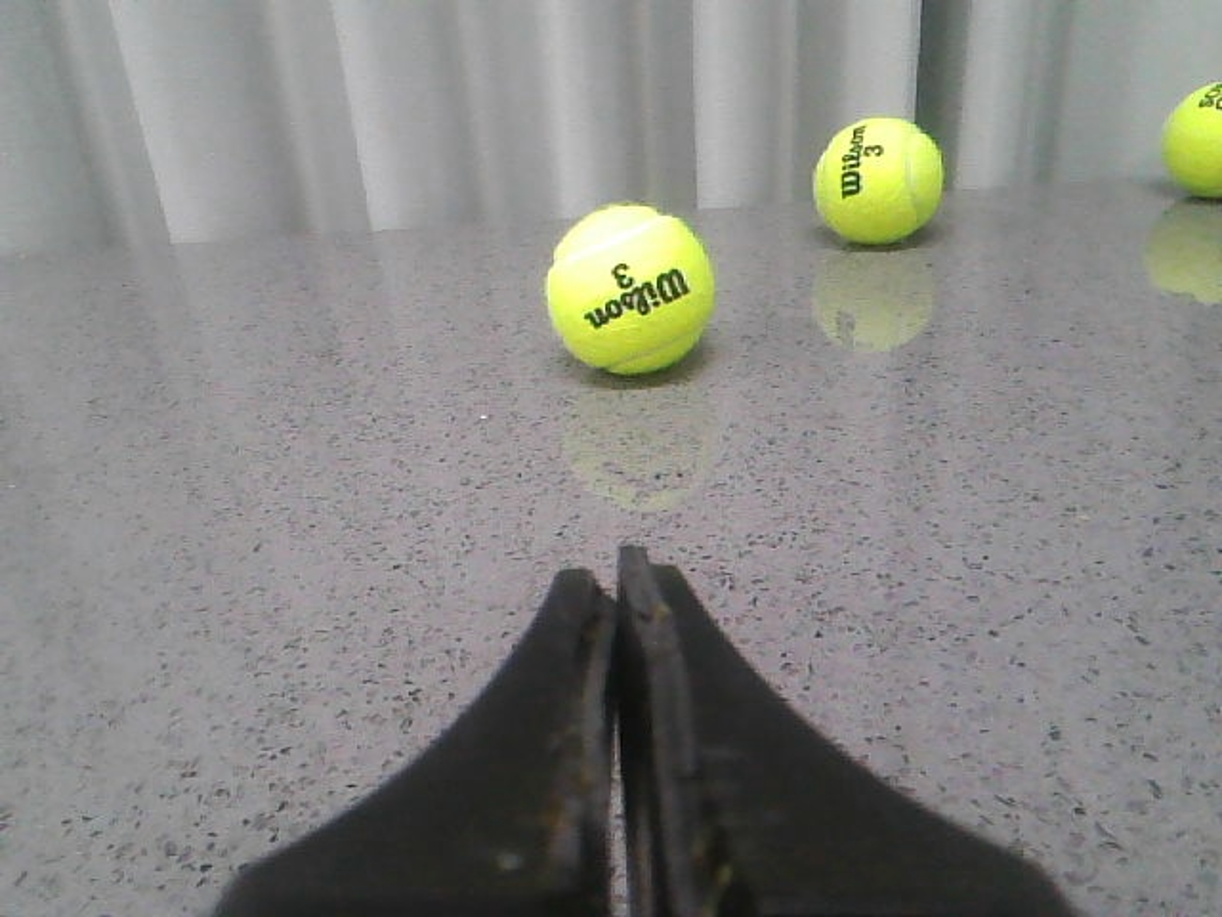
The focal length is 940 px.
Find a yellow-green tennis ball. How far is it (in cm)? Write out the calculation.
Pixel: (1194, 125)
Edges: (1192, 94), (1192, 193)
Span in pixels = 193 − 94 = 99 px
Physical span ≈ 5.5 cm
Distance from the camera = focal length × physical span / span in pixels = 940 × 5.5 / 99 = 52.2 cm
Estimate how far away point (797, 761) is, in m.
0.070
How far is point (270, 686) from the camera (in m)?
0.226
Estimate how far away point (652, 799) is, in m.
0.085
